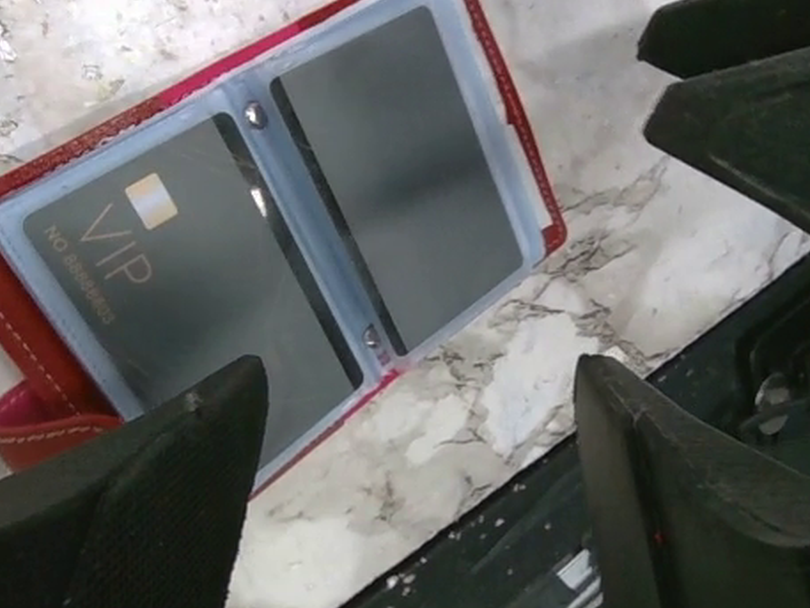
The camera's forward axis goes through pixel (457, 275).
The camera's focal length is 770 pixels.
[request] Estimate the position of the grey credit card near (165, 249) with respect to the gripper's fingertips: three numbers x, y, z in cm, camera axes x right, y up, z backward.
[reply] -6.1, 2.5, -3.0
